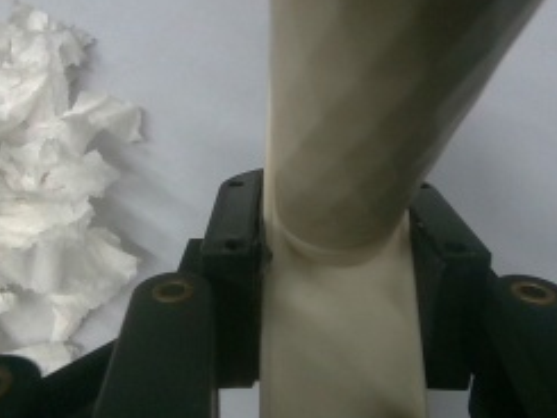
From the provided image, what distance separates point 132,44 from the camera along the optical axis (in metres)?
0.226

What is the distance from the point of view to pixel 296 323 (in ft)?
0.270

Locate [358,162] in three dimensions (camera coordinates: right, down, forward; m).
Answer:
(0.010, -0.006, 0.061)

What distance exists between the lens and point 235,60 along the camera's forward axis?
0.217 metres

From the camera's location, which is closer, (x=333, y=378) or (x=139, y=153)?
(x=333, y=378)

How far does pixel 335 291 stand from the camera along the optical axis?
8.5 cm

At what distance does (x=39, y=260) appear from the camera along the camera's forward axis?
0.491 ft

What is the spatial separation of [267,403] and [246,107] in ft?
0.490

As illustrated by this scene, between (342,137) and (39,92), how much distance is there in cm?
18.3

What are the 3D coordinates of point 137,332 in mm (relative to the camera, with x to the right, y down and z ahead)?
(-19, 16, 66)

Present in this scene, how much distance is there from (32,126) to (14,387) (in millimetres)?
169

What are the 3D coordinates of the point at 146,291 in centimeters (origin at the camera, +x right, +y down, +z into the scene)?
(-2.0, 1.2, 7.5)

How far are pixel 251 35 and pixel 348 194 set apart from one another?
17.3cm

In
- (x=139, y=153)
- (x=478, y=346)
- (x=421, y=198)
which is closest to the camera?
(x=478, y=346)

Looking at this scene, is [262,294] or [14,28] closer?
[262,294]

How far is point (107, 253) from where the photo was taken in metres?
0.171

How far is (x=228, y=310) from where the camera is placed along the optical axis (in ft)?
0.267

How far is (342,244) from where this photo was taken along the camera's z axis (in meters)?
0.083

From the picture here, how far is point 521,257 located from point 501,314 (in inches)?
4.58

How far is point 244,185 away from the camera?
4.19 inches

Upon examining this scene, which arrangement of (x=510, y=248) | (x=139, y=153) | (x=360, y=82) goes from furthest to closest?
(x=139, y=153)
(x=510, y=248)
(x=360, y=82)
